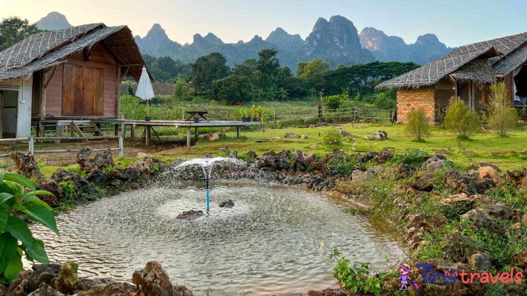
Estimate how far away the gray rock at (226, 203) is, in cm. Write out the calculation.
Edges: (219, 206), (233, 202)
Physical size: about 26.1 cm
Apparent size = sqrt((233 - 219)^2 + (206 - 202)^2) = 15 px
Focal length: about 370 px
Depth = focal length * physical size / apparent size = 370 * 26.1 / 15 = 643.8 cm
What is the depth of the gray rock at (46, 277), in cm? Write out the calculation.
Edges: (28, 279), (60, 266)
Physical size: about 25.3 cm
Apparent size = sqrt((60 - 28)^2 + (279 - 266)^2) = 35 px
Depth = focal length * physical size / apparent size = 370 * 25.3 / 35 = 267.5 cm
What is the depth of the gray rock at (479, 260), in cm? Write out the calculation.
Edges: (468, 260), (490, 260)
Physical size: about 19.6 cm
Apparent size = 490 - 468 = 22 px
Depth = focal length * physical size / apparent size = 370 * 19.6 / 22 = 329.6 cm
